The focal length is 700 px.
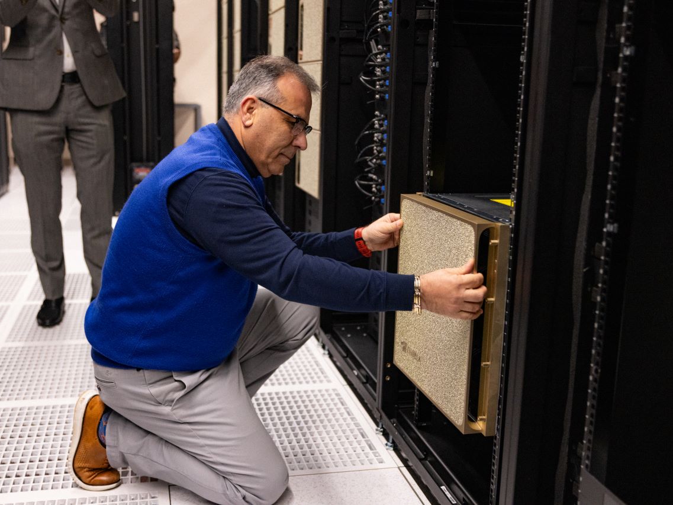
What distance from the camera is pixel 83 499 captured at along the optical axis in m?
1.84

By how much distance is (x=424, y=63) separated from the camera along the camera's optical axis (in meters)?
1.98

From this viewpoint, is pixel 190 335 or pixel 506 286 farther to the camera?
pixel 190 335

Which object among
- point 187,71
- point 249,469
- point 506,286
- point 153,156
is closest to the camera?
point 506,286

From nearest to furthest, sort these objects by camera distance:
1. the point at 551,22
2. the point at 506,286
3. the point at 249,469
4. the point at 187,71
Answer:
the point at 551,22 → the point at 506,286 → the point at 249,469 → the point at 187,71

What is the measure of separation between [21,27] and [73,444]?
6.35ft

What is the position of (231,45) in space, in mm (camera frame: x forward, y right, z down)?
(5297, -803, -1573)

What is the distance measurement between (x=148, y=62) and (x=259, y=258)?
4298mm

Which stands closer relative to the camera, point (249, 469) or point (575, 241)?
point (575, 241)

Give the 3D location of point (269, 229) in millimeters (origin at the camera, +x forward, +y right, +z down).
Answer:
(1607, -155, -53)

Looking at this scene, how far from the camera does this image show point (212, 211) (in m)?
1.59

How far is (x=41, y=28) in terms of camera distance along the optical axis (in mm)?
2974

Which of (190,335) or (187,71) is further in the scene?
(187,71)

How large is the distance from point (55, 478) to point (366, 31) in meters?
1.90

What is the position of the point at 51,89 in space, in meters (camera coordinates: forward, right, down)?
(2.98, -1.23, -0.70)

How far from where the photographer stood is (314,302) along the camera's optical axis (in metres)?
1.61

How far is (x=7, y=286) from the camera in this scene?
3654mm

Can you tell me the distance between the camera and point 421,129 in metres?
2.02

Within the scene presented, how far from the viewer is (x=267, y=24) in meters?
3.81

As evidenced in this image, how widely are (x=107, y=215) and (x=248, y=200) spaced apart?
5.93ft

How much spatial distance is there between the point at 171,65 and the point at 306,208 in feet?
8.41

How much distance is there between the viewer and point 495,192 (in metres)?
1.97

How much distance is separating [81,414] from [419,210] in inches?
42.7
